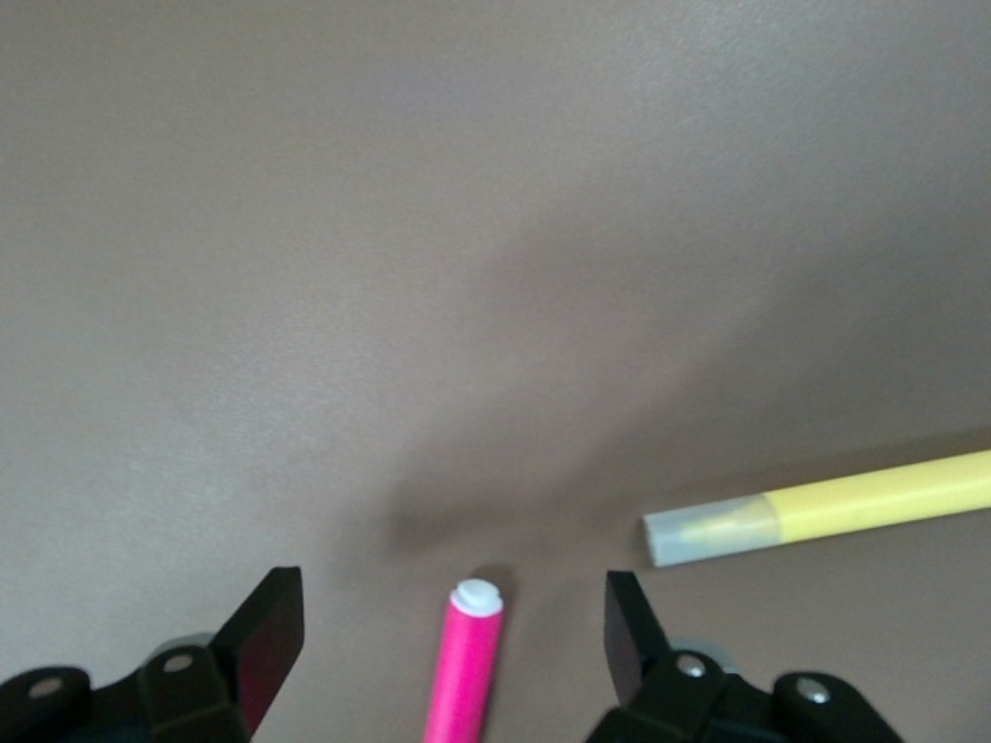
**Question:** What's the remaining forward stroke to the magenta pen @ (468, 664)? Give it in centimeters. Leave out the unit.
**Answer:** 0.9

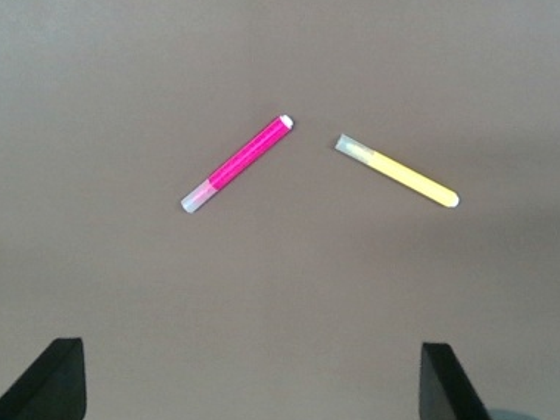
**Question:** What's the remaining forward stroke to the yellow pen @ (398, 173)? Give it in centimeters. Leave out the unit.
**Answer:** 38.8

